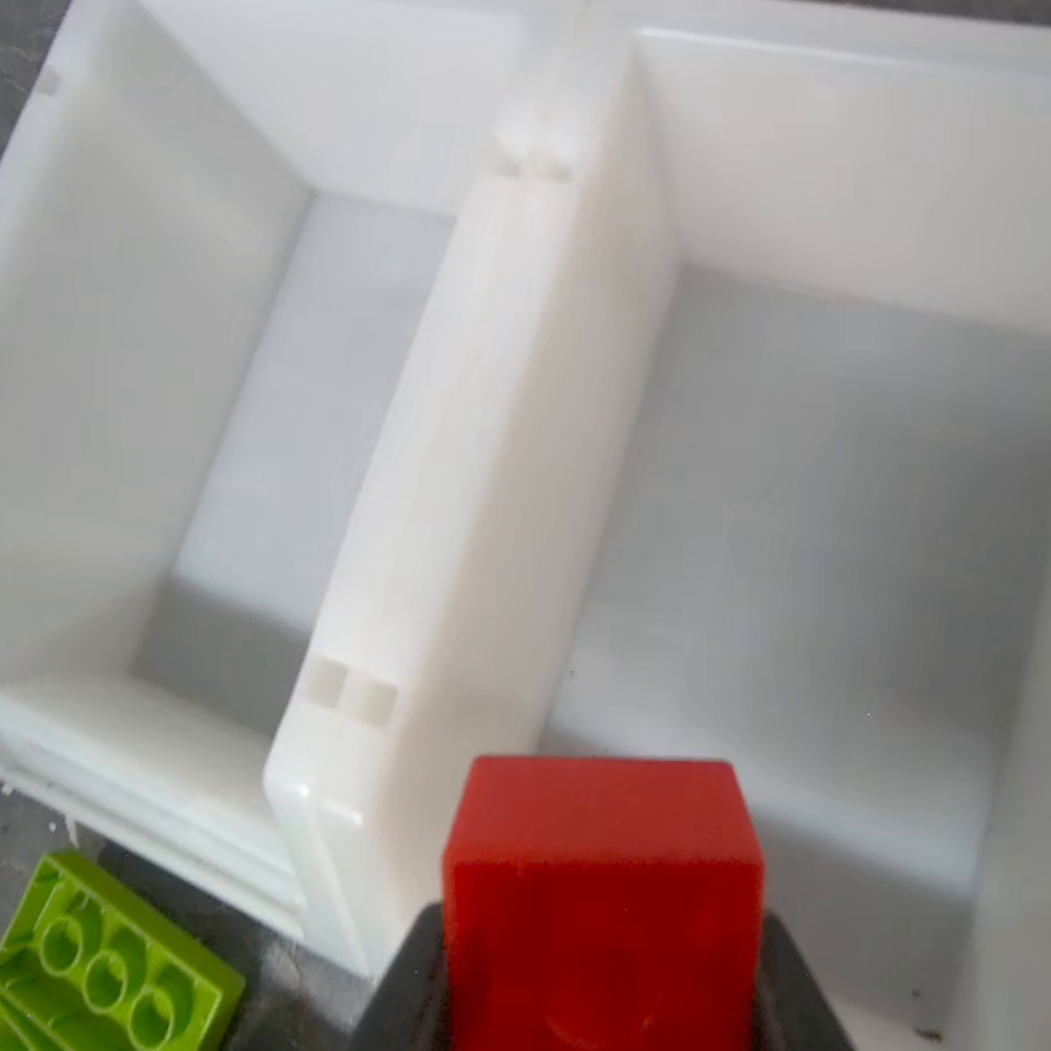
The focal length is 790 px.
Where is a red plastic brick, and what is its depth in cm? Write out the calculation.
Location: (603, 861)
Edges: (449, 977), (753, 977)
Apparent size = 753 - 449 = 304 px
True size: about 2.8 cm
Depth = focal length * true size / apparent size = 790 * 2.8 / 304 = 7.3 cm
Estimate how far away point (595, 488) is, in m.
0.18
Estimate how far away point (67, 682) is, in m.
0.20
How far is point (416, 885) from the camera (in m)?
0.14
